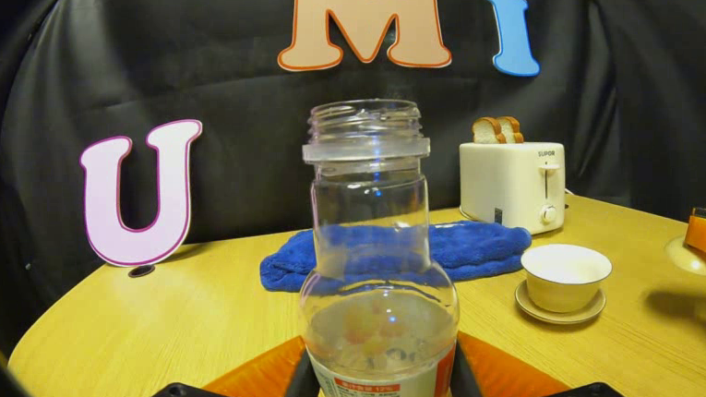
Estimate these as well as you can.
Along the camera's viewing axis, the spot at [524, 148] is 361 millimeters out.
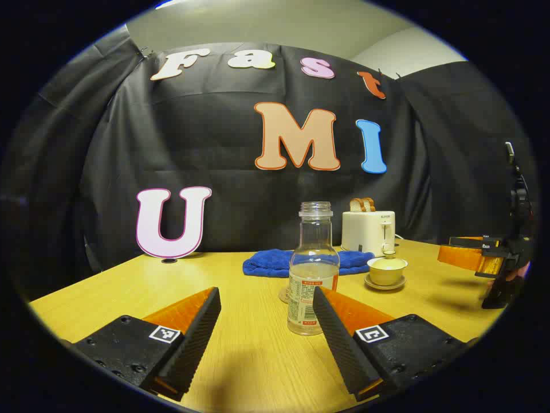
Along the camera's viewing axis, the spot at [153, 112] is 564 millimeters out.
